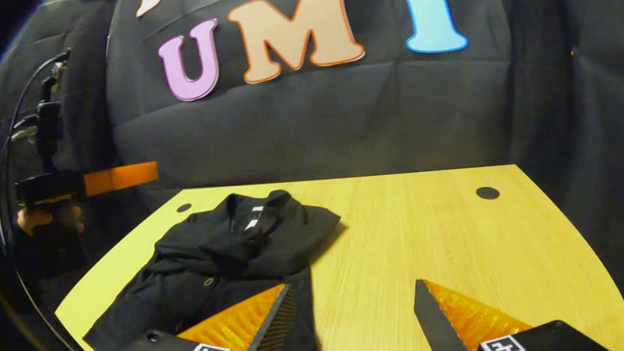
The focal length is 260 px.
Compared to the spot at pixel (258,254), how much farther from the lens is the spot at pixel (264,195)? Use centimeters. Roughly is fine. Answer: How much farther the spot at pixel (264,195) is than the spot at pixel (258,254) from the camera: 31 cm.
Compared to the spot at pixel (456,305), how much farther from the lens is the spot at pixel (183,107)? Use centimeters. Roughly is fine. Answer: How much farther the spot at pixel (183,107) is than the spot at pixel (456,305) from the camera: 74 cm.
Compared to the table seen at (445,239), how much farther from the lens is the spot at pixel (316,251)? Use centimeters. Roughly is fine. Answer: How much farther the spot at pixel (316,251) is than the table seen at (445,239) from the camera: 6 cm.
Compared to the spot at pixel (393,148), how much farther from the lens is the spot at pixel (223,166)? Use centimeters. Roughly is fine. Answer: How much farther the spot at pixel (223,166) is than the spot at pixel (393,148) from the camera: 19 cm.
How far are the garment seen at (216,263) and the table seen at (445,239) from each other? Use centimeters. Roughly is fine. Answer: The garment seen at (216,263) and the table seen at (445,239) sit about 40 cm from each other.
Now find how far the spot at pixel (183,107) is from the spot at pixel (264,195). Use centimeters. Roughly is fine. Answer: The direct distance between the spot at pixel (264,195) and the spot at pixel (183,107) works out to 49 cm.
